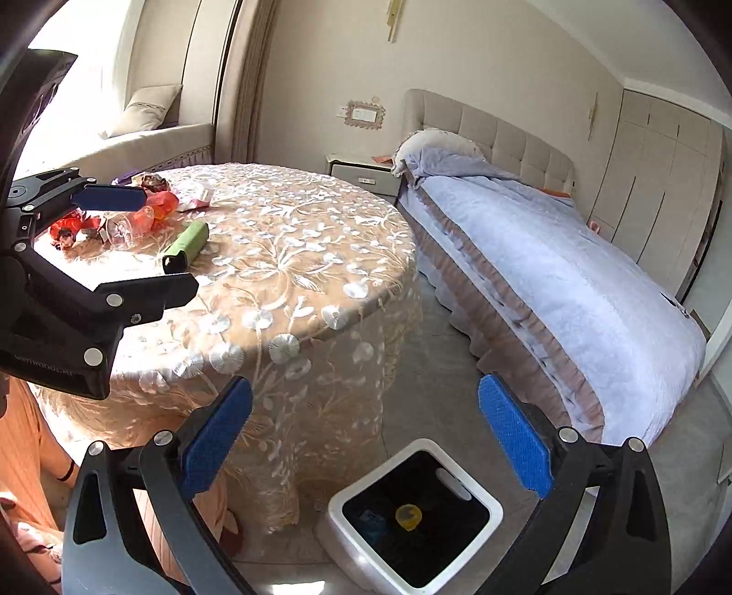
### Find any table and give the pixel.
(x=284, y=256)

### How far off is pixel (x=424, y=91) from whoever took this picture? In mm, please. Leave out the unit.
1605

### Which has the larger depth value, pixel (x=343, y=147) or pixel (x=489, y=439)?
pixel (x=343, y=147)

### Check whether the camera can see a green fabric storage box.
No

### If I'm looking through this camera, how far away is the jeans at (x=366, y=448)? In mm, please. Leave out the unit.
Not visible

